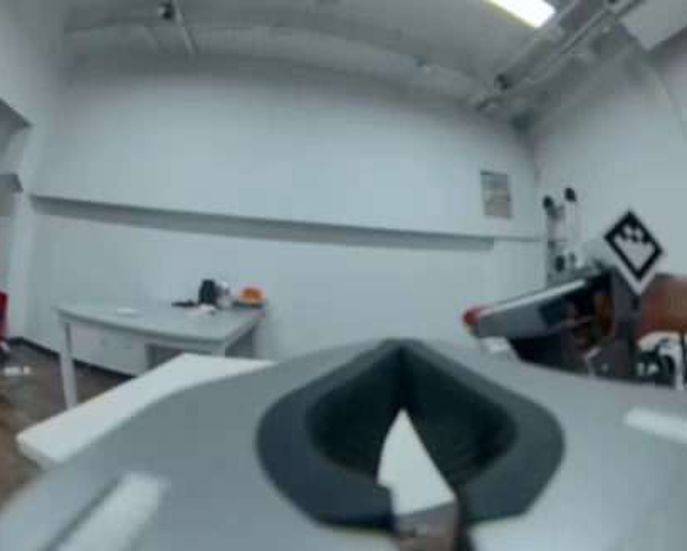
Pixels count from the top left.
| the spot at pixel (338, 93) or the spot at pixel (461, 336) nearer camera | The spot at pixel (338, 93). |
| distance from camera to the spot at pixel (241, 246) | 2.13 meters. |
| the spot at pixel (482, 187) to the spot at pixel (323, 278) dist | 1.92 meters. |
